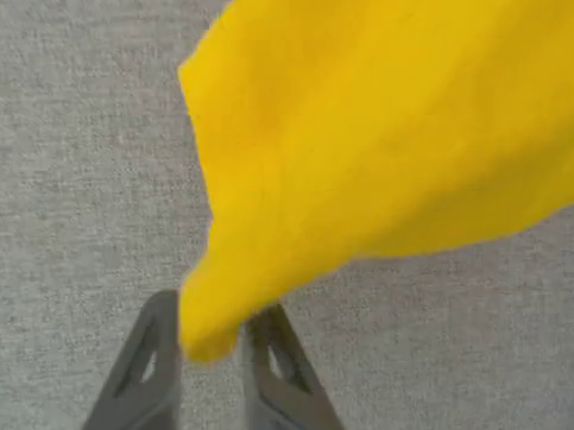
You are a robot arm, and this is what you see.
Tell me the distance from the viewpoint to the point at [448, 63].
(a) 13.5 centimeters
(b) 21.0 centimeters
a
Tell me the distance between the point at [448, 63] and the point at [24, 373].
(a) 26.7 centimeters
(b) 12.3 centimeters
b
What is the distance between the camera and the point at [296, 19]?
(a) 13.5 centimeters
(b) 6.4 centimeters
a
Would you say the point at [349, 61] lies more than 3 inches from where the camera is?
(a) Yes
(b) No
a
